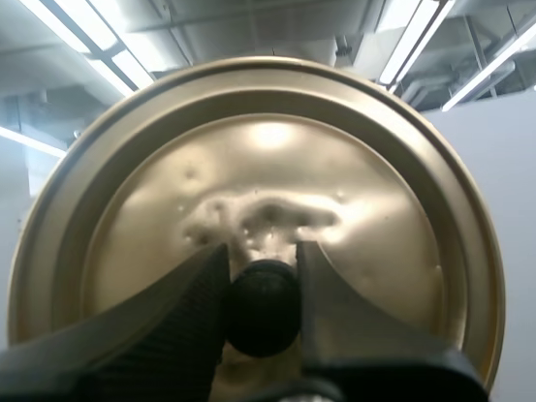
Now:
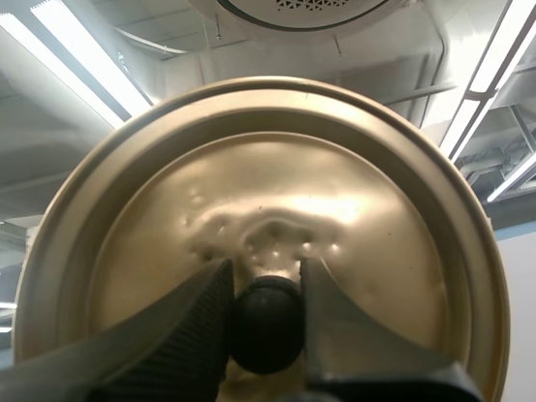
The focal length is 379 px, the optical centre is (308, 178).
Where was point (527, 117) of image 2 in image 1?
[481, 34]
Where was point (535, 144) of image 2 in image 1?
[484, 63]
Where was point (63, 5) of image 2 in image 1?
out of view
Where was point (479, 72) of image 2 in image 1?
out of view
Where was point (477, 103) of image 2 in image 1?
[436, 4]
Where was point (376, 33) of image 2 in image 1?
out of view
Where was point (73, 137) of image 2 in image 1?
out of view
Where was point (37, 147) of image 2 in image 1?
out of view
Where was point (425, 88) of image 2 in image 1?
out of view
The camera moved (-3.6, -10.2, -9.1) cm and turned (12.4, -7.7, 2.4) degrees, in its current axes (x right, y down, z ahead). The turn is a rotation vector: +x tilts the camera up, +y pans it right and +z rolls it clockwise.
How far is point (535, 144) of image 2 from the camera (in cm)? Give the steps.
Same point in image 1: (484, 63)
Lens distortion: small
Corrected for the turn = (484, 63) rotated by (-12.4, 7.7, -2.4) degrees = (537, 135)
Shift in y = 135 - 144 = -9 px, too small to triangulate
Depth by eye: about 380.1 cm
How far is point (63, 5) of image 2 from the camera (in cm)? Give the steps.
Same point in image 1: out of view, so can't triangulate
Depth by eye: about 124.3 cm
